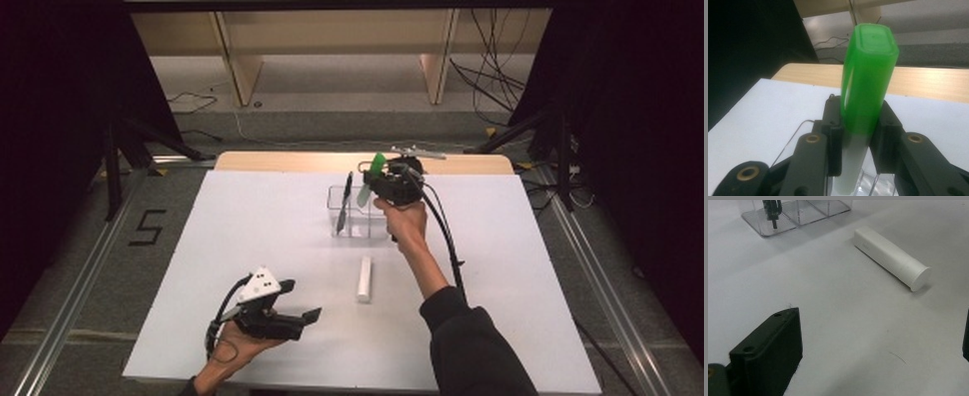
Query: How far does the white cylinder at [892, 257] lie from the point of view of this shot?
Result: 0.201 metres
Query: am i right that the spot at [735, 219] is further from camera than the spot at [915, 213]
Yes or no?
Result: No
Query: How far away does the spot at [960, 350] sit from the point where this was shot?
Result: 0.159 metres
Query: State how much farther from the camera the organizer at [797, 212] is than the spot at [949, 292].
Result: 0.041 metres
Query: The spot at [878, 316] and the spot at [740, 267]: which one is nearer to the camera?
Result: The spot at [878, 316]
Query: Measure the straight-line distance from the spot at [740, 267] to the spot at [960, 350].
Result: 0.205 metres
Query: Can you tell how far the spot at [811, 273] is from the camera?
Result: 0.209 metres
